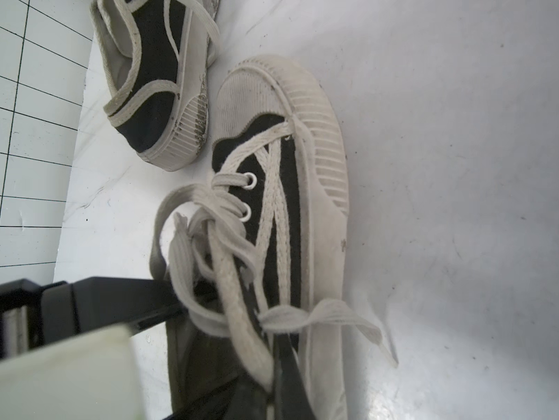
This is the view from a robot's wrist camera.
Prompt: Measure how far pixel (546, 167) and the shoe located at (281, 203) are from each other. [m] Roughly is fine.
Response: I'd say 0.11 meters.

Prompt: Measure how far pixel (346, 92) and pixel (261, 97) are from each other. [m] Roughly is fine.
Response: I'd say 0.07 meters.

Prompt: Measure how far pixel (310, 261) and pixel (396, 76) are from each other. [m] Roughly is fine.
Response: I'd say 0.12 meters.

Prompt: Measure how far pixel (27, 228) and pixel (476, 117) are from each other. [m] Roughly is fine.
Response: I'd say 0.74 meters.

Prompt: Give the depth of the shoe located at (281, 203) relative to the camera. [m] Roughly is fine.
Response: Estimated at 0.12 meters.

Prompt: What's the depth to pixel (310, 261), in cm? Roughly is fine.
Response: 11 centimeters, roughly.

